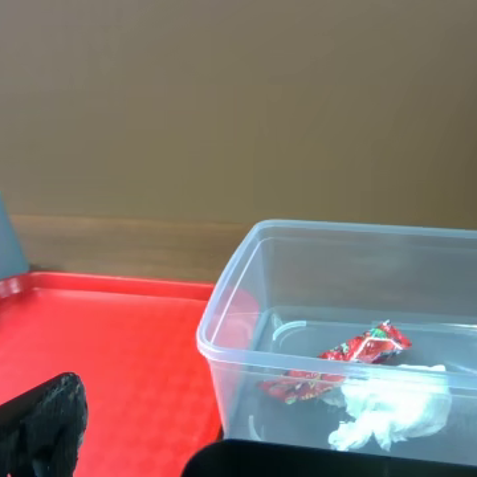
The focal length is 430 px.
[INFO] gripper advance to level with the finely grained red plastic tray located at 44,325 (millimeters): 271
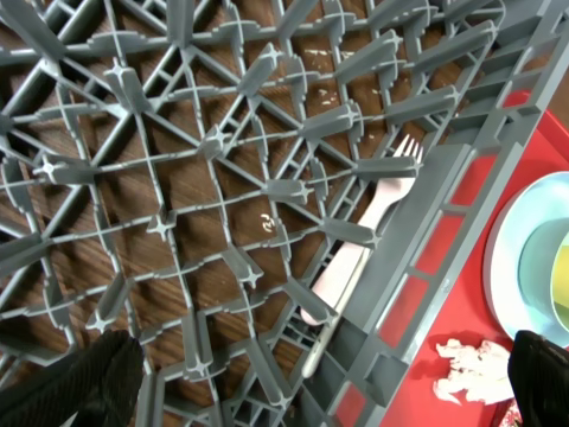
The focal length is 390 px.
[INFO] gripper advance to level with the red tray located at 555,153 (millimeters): 314
